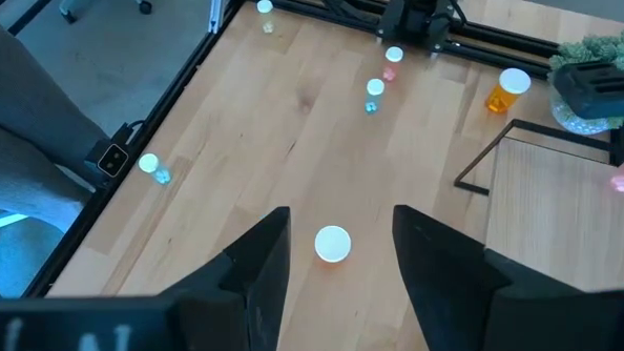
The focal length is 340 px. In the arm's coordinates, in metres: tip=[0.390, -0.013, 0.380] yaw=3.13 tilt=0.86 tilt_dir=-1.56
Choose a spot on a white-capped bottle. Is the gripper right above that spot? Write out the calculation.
White-capped bottle: pixel (333, 243)
Going straight down, the gripper lands at: (325, 322)
Gap right in the picture ≈ 0.010 m
Gap up in the picture ≈ 0.086 m
Picture right, in the arm's axes = (cos(yaw), sin(yaw)) = (cos(3.13), sin(3.13)) = (-1.000, 0.012)
Picture up, in the arm's axes = (-sin(yaw), cos(yaw)) = (-0.012, -1.000)
Move = gap right × picture right + gap up × picture up = 0.010 × (-1.000, 0.012) + 0.086 × (-0.012, -1.000) = (-0.011, -0.086) m
Target = tip + move = (0.390, -0.013) + (-0.011, -0.086) = (0.379, -0.099) m
Length of the move = √((-0.011)² + (-0.086)²) = 0.087 m
Lined up (within 0.02 m)? 0.087 ≥ 0.02, so no
